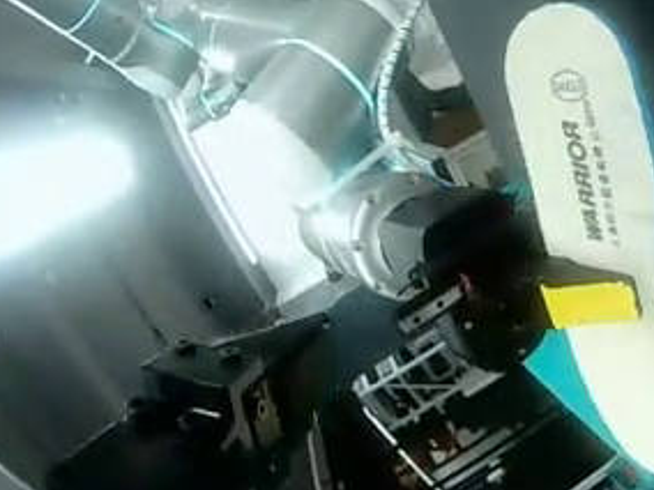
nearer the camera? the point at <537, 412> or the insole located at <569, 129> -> insole located at <569, 129>
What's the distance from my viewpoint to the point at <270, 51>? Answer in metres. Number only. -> 0.437
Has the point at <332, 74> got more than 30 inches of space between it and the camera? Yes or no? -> no
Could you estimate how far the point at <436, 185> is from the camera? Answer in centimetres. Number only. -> 33.2
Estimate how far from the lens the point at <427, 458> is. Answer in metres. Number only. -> 3.269
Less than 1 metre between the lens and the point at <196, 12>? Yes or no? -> yes
